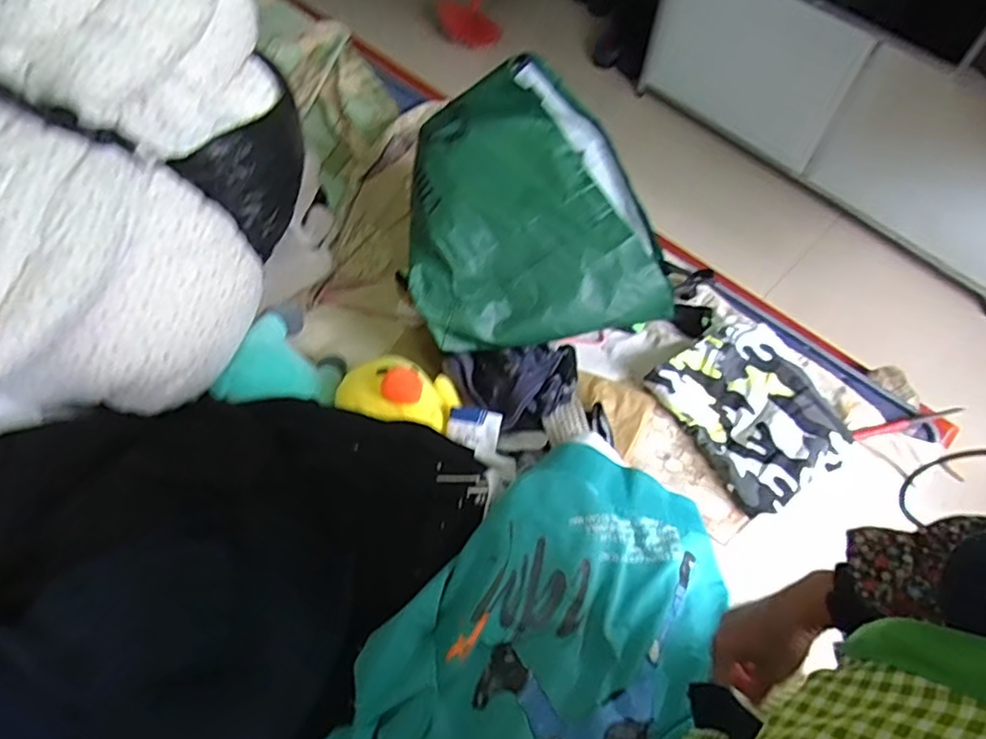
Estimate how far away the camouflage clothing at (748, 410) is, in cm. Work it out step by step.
Opposite edges: (696, 343), (807, 484)
Physical span: about 24.3 cm
Span in the image = sqrt((807 - 696)^2 + (484 - 343)^2) = 179 px
Focal length: about 620 px
Depth = focal length * physical span / span in the image = 620 * 24.3 / 179 = 84.2 cm
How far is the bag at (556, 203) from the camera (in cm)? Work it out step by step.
Opposite edges: (528, 53), (528, 346)
Physical span: about 39.3 cm
Span in the image = 346 - 53 = 293 px
Depth = focal length * physical span / span in the image = 620 * 39.3 / 293 = 83.2 cm
